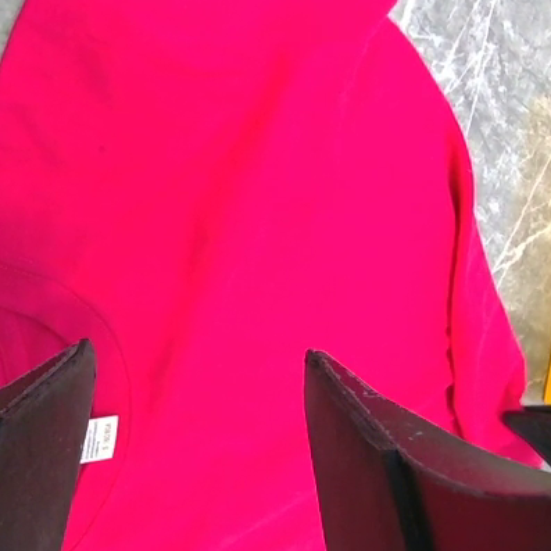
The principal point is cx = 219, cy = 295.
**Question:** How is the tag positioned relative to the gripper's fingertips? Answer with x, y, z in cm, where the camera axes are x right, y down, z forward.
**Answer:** (-5.7, 5.9, 13.6)

